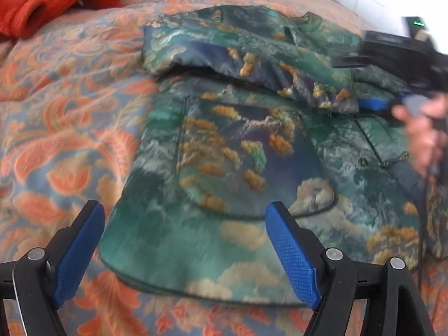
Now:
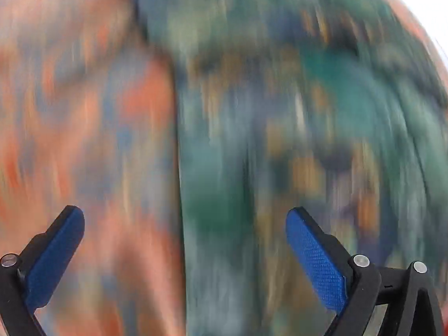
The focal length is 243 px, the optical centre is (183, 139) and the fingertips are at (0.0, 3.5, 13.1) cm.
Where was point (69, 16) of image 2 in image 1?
[107, 52]
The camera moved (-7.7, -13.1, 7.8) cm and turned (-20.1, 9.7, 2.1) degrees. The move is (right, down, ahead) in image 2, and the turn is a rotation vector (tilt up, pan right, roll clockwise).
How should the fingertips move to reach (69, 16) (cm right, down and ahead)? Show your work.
In image 1: (107, 52)
Lens distortion: too large to triangulate
Estimated depth ≈ 19.3 cm
Right of the camera ≈ -11.0 cm
Down from the camera ≈ -11.7 cm
From the fingertips = (right, down, depth) - fingertips = (-11.0, -11.7, 19.3) - (0.0, 3.5, 13.1) = (-11.0, -15.2, 6.2) cm
Between the fingers? no
